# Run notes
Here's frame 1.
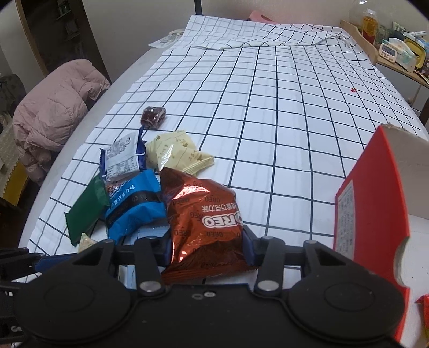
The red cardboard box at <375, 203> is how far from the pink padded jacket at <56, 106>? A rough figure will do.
about 0.97 m

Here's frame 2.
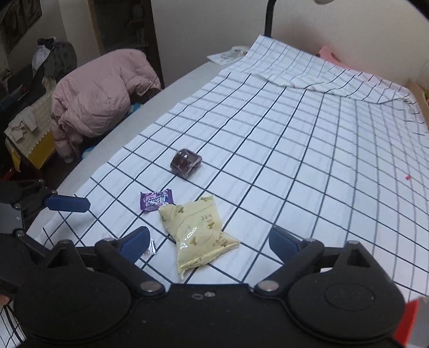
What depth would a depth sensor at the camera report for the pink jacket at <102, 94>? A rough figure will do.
about 0.67 m

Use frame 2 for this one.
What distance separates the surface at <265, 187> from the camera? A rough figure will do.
about 0.26 m

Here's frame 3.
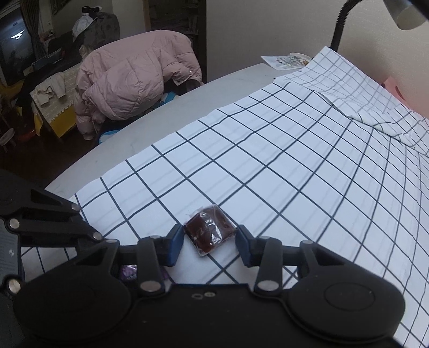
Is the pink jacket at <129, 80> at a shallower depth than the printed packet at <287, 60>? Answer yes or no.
no

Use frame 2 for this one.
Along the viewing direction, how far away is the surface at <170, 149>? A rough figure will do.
about 0.31 m

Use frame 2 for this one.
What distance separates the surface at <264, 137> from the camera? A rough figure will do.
about 0.32 m

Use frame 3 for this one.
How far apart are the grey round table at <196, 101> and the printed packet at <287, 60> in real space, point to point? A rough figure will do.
about 0.37 m

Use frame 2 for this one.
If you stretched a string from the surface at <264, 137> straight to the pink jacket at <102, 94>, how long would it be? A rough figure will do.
about 0.70 m

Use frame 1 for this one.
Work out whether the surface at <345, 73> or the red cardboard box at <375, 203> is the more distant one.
the surface at <345, 73>

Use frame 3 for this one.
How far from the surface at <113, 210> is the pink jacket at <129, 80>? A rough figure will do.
about 0.59 m

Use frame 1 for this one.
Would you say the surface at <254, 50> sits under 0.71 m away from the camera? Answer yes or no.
yes

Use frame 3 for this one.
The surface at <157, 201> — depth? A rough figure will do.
about 0.20 m

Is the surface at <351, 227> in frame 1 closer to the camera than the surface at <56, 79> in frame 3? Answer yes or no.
yes

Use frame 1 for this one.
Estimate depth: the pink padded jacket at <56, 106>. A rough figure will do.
about 0.61 m

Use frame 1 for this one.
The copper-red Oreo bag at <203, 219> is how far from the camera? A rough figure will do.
about 0.13 m

